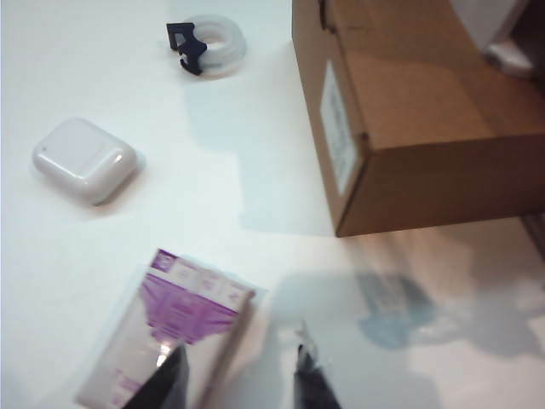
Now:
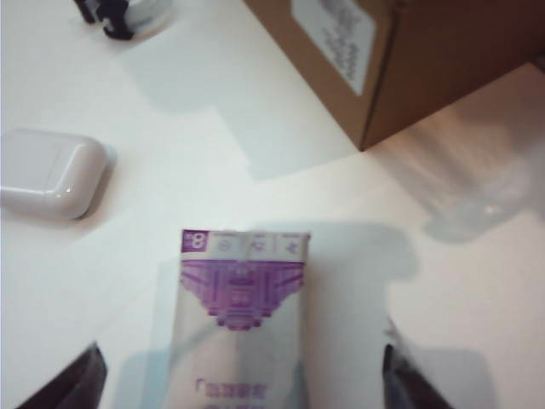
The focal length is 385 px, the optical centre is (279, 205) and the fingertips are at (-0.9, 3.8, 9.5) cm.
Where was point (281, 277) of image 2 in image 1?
[214, 317]
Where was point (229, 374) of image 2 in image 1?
[142, 376]
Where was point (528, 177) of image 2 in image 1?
[471, 314]
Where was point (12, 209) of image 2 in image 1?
[50, 178]
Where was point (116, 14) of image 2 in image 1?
[193, 53]
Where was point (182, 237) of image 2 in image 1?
[156, 254]
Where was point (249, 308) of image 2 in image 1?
[178, 331]
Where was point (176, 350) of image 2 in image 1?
[112, 342]
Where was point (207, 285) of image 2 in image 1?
[156, 300]
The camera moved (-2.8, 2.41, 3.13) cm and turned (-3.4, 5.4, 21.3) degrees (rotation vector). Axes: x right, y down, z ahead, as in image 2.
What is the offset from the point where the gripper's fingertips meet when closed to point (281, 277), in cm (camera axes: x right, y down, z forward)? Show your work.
In image 1: (214, 317)
Lens distortion: small
Without the rotation = (214, 317) rotated by (3.4, -5.4, -21.3) degrees = (220, 317)
Disparity in x = 220 - 281 = -61 px
Pixels from centre = 220 - 279 = -59 px
Depth = (focal length · move right - pixels from centre · move ahead) / disparity = (385 · (-2.8) - (-59) · 3.13) / (-61) = (-1078 - (-184.67)) / (-61) = -893.33 / (-61) = 14.6 cm
Right of the camera = (x - centre x) · depth / focal length = (281 - 279) · 14.6 / 385 = 0.1 cm
Down from the camera = (y - centre y) · depth / focal length = (277 - 205) · 14.6 / 385 = 2.7 cm
From the fingertips = (right, down, depth) - fingertips = (0.1, 2.7, 14.6) - (-0.9, 3.8, 9.5) = (1.0, -1.1, 5.1) cm
Between the fingers? no
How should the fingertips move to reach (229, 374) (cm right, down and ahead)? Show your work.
In image 1: (142, 376)
Lens distortion: small
Without the rotation = (142, 376) rotated by (3.4, -5.4, -21.3) degrees = (174, 399)
Disparity in x = 174 - 229 = -55 px
Pixels from centre = 174 - 279 = -105 px
Depth = (focal length · move right - pixels from centre · move ahead) / disparity = (385 · (-2.8) - (-105) · 3.13) / (-55) = (-1078 - (-328.65)) / (-55) = -749.35 / (-55) = 13.6 cm
Right of the camera = (x - centre x) · depth / focal length = (229 - 279) · 13.6 / 385 = -1.8 cm
Down from the camera = (y - centre y) · depth / focal length = (374 - 205) · 13.6 / 385 = 6.0 cm
From the fingertips = (right, down, depth) - fingertips = (-1.8, 6.0, 13.6) - (-0.9, 3.8, 9.5) = (-0.9, 2.2, 4.1) cm
Between the fingers? no
